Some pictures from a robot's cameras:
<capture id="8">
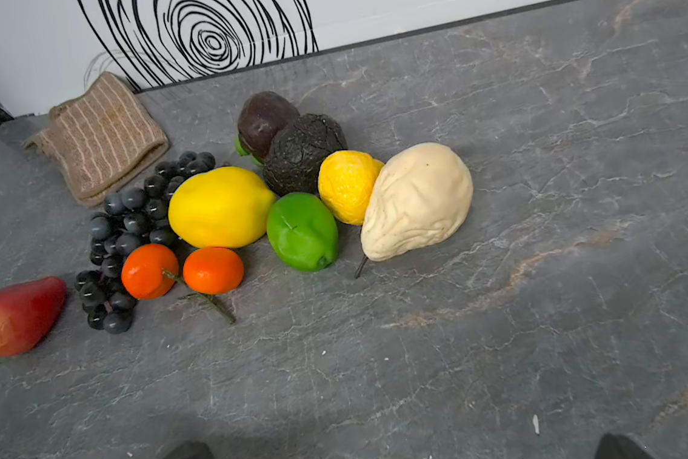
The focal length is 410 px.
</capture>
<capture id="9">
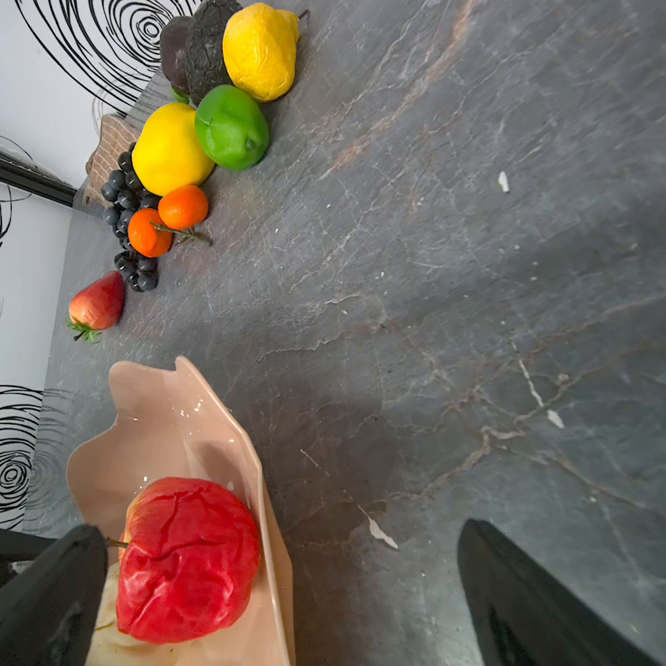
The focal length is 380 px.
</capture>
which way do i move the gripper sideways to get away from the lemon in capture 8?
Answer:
right
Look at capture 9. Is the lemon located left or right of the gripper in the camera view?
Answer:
left
